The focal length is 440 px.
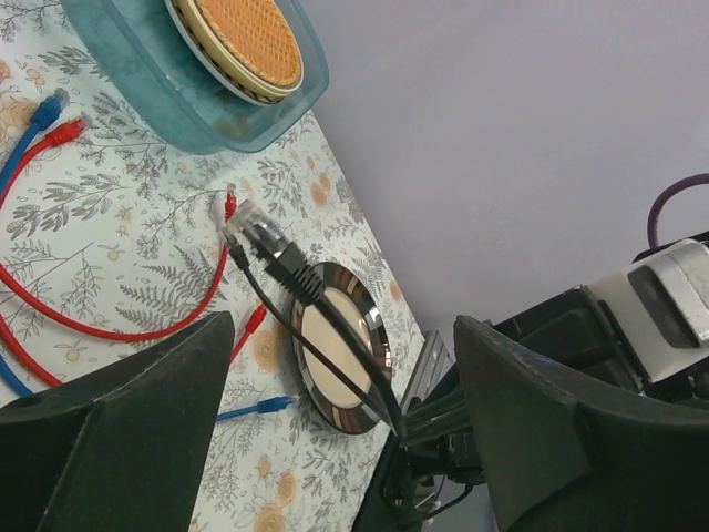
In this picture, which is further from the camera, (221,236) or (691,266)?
(221,236)

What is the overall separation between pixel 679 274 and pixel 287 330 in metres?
0.40

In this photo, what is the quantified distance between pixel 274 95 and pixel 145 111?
7.16 inches

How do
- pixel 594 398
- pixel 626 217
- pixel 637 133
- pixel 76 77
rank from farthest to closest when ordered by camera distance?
pixel 626 217, pixel 637 133, pixel 76 77, pixel 594 398

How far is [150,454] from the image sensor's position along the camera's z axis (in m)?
0.09

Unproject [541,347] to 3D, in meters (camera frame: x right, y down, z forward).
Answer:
(0.107, 0.043, 0.238)

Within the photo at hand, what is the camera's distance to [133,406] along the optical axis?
80mm

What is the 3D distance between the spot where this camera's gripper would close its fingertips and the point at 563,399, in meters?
0.08

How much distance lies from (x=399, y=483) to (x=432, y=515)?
0.309ft

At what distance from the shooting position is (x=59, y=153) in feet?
1.14

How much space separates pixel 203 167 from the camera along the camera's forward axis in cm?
47.9

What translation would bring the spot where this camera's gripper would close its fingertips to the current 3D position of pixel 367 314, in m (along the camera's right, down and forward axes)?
(0.033, 0.048, 0.498)

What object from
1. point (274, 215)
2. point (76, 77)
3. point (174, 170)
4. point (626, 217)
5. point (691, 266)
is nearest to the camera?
point (691, 266)

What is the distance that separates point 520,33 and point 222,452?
0.67 metres

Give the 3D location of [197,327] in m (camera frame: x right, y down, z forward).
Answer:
(-0.042, 0.016, 0.124)

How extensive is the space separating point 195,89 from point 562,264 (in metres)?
0.62

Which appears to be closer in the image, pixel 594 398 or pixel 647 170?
pixel 594 398

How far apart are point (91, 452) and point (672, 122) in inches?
29.81

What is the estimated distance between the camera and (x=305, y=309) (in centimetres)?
54.1

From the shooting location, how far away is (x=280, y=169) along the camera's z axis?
1.981ft

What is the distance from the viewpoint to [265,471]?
428 millimetres

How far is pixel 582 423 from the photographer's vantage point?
0.07m

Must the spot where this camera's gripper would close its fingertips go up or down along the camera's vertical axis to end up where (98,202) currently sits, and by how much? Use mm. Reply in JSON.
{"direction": "up", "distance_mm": 75}

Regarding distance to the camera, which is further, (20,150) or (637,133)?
(637,133)

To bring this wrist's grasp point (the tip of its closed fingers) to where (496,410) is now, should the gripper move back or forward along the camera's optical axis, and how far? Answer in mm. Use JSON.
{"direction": "back", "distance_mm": 43}

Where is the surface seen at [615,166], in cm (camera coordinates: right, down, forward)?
(40.3, -15.4, 64.2)

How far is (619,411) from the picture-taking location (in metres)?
0.07
